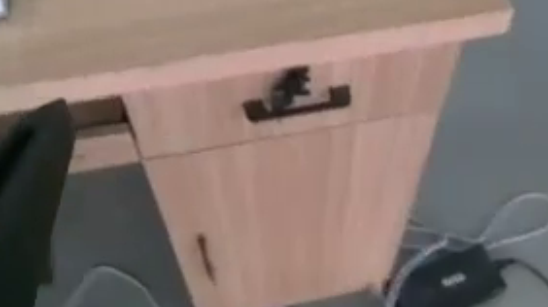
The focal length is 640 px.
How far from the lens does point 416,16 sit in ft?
1.89

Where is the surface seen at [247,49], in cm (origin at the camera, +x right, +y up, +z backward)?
(-2.2, 9.0, -54.9)

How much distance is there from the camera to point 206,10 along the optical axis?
57.3 centimetres

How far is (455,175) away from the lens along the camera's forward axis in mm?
1265

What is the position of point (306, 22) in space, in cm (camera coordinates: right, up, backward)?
(2.9, 11.8, -56.8)

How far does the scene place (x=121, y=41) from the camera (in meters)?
0.55

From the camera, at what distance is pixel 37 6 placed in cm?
57.1

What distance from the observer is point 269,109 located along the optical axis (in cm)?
63.8

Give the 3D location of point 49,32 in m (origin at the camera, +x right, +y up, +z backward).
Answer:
(-0.197, 0.107, -0.555)

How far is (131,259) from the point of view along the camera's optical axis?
1107mm

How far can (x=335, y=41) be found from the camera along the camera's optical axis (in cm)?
56.2

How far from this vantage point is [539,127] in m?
1.34
